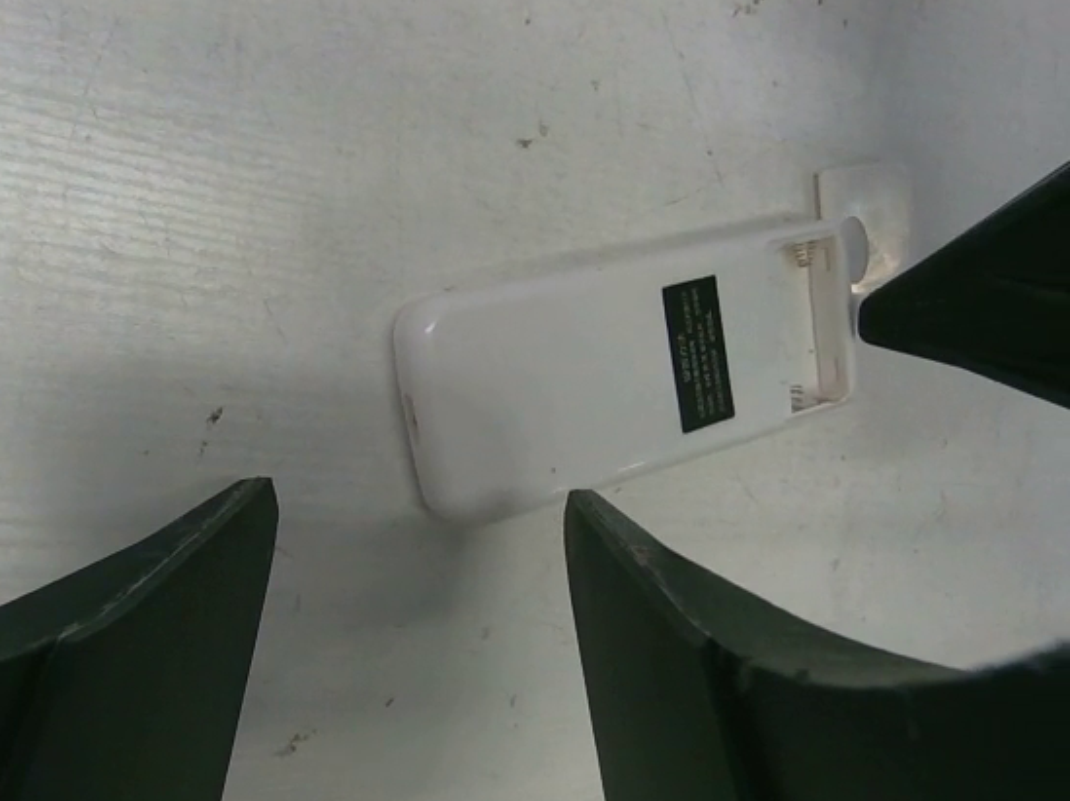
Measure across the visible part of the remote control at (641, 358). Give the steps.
Actual size ≈ 5.1 cm
Edges: (620, 259), (665, 463)
Apparent size = √((665 − 620)² + (463 − 259)²) = 209 px
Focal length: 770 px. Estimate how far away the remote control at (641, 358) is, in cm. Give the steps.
Distance from the camera = focal length × actual size / apparent size = 770 × 5.1 / 209 = 18.8 cm
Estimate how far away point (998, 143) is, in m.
0.252
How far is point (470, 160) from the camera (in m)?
0.181
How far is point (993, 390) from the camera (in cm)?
26.3
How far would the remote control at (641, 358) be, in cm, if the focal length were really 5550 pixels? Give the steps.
Distance from the camera = focal length × actual size / apparent size = 5550 × 5.1 / 209 = 135.4 cm
